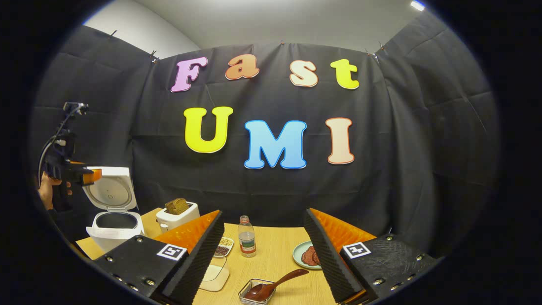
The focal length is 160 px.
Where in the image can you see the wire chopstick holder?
(253, 296)

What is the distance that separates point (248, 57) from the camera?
0.946m

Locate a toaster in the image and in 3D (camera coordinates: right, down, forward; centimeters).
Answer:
[177, 214], at (-38.9, 30.3, 54.0)

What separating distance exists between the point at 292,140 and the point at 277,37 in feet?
7.466

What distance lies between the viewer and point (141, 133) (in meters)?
0.798

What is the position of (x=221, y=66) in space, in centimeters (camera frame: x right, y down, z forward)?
(-34.4, -68.8, 93.0)

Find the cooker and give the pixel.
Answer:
(114,221)

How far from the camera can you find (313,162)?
86.9 cm

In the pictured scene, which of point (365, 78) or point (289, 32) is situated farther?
point (289, 32)

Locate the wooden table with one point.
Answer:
(292, 300)

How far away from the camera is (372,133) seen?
2.850ft

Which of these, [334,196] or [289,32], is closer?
[334,196]

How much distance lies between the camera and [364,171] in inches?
33.40

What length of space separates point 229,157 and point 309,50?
3.570 ft

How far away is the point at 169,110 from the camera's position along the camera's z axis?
33.94 inches

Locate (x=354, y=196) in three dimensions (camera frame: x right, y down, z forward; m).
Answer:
(0.510, 0.304, 0.837)

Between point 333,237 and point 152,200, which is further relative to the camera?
point 152,200

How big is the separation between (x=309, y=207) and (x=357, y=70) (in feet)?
3.806

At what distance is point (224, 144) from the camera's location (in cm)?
87.7

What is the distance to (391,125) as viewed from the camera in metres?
0.815

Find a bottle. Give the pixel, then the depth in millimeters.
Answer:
[246,236], 478 millimeters

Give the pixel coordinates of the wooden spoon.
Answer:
(274, 285)

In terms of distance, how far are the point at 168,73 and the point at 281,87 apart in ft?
2.678
